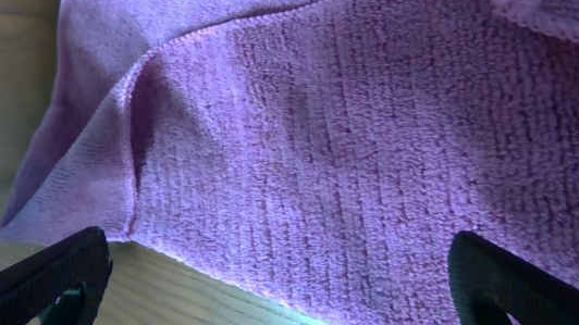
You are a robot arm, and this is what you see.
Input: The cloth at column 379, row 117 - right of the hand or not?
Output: Yep.
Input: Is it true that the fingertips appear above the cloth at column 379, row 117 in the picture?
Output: Nope.
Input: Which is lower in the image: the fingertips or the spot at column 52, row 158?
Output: The fingertips.
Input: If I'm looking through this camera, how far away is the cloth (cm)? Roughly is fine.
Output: 12
